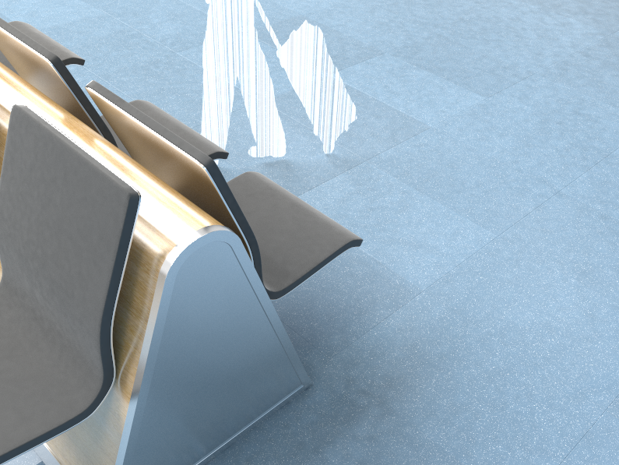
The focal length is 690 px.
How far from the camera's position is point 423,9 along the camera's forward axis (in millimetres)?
4748

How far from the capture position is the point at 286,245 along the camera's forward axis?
6.80ft

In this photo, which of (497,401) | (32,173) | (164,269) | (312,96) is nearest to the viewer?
(164,269)

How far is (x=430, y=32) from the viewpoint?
14.6 ft

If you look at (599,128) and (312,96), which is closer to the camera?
(312,96)

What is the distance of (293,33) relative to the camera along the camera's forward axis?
283 cm

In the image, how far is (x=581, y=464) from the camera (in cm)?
195

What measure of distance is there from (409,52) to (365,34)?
349mm

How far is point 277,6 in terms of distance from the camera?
4.66m

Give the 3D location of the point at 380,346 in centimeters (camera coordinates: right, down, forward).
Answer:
(24, 38, 230)

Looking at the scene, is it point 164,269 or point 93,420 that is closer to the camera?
point 164,269

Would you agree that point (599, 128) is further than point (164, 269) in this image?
Yes

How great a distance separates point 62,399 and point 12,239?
41 cm

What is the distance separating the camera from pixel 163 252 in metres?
1.46

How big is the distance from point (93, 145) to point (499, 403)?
141 centimetres

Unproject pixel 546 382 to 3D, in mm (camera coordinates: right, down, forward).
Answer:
(772, 488, 2195)

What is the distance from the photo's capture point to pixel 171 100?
3.58 meters

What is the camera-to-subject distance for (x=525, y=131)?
3.49m

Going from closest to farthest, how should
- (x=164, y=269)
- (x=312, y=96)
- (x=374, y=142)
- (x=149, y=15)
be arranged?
(x=164, y=269) → (x=312, y=96) → (x=374, y=142) → (x=149, y=15)

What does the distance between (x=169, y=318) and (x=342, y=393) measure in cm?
80

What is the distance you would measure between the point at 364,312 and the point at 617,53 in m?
2.96

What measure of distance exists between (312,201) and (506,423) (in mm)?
1270

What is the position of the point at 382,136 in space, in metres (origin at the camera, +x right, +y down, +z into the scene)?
(0.36, -0.47, 3.38)
